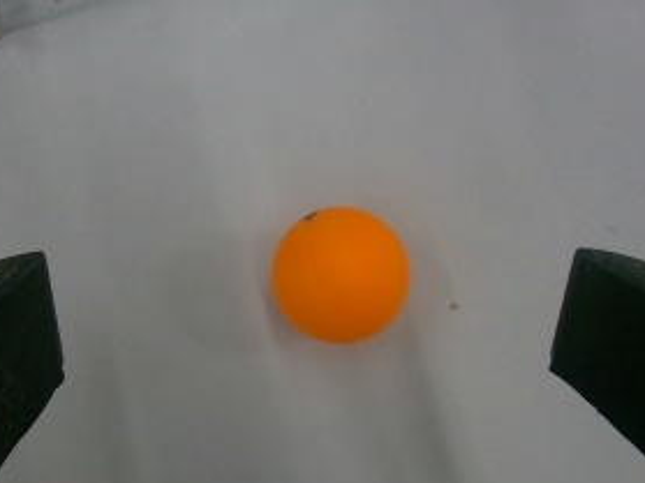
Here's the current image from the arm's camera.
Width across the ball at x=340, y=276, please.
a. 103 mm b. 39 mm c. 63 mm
b
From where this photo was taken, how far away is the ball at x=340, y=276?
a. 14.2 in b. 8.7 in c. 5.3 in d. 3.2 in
c
